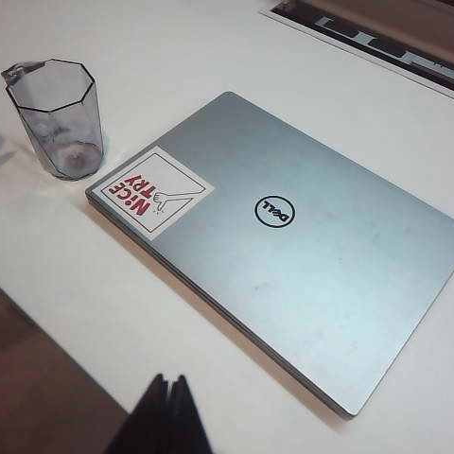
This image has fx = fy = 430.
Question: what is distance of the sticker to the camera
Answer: About 17.4 inches.

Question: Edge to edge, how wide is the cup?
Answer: About 2.9 inches.

